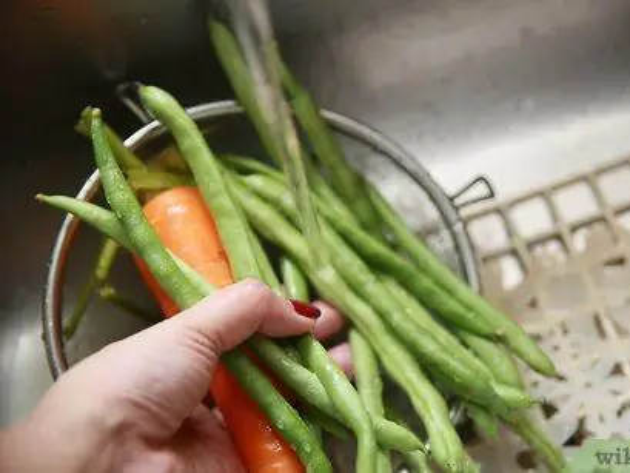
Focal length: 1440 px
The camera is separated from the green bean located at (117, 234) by 55.8 cm.
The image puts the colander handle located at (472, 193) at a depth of 69.4 cm.
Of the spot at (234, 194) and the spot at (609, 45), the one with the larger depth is the spot at (609, 45).
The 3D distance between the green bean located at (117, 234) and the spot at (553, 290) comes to 21.0 cm.
